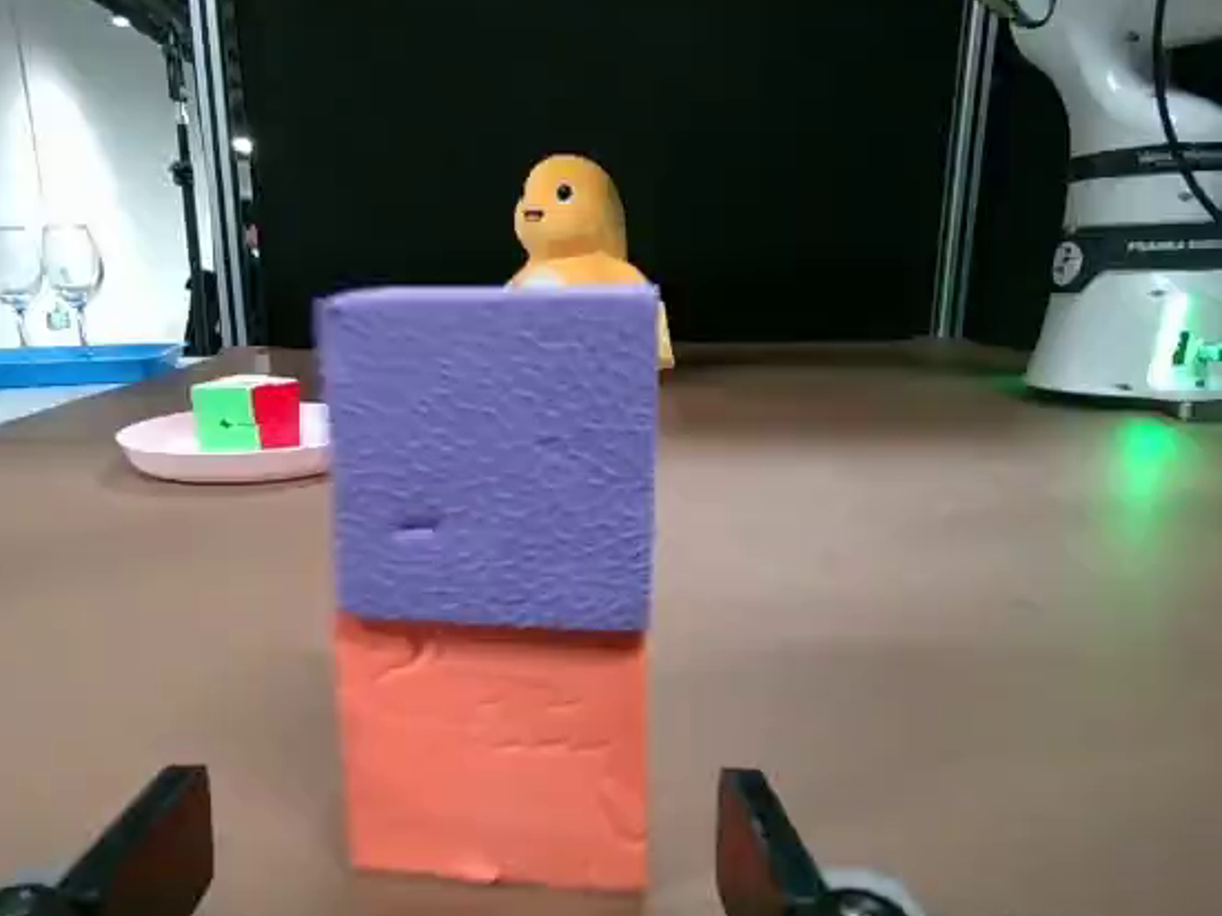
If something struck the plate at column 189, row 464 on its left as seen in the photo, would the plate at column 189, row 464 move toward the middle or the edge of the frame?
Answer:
the middle
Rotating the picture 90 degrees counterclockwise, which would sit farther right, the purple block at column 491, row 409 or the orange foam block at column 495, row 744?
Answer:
the orange foam block
